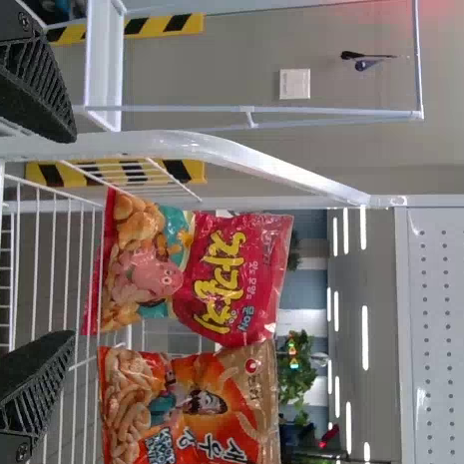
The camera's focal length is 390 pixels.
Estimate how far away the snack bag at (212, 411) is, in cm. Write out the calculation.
True span ≈ 19.6 cm
Edges: (101, 415), (278, 409)
Span in the image = √((278 − 101)² + (415 − 409)²) = 177 px
Distance = focal length × true span ÷ span in the image = 390 × 19.6 ÷ 177 = 43.2 cm
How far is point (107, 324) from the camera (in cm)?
45.0
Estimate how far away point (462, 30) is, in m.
1.469
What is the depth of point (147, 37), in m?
1.659
